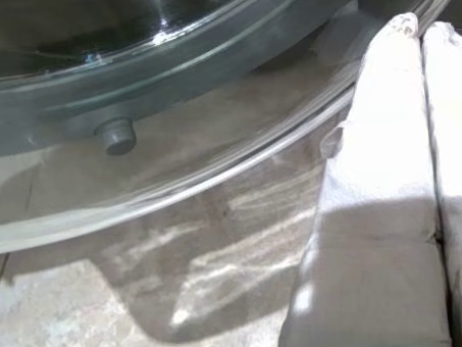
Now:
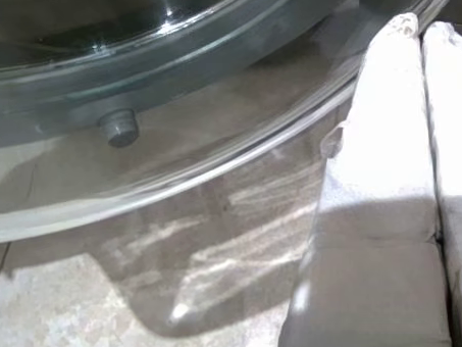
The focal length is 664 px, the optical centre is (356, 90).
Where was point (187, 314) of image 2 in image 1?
[187, 320]
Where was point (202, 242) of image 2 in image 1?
[202, 247]
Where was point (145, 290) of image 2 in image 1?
[145, 296]
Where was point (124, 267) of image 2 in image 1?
[125, 273]
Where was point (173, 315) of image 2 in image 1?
[174, 321]
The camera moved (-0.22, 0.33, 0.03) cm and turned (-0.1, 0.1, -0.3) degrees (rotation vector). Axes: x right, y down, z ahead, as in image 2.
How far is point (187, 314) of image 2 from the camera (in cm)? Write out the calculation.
Match in image 1: (187, 320)
Lens distortion: small
Without the rotation = (187, 320) rotated by (0.1, -0.1, 0.3) degrees = (185, 318)
Shift in y = 318 - 314 = 4 px, too small to triangulate
Depth by eye: about 68.5 cm
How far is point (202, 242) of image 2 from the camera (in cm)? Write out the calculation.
Match in image 1: (202, 247)
Lens distortion: small
Without the rotation = (202, 247) rotated by (0.1, -0.1, 0.3) degrees = (200, 245)
Shift in y = 245 - 242 = 3 px, too small to triangulate
Depth by eye: about 72.3 cm
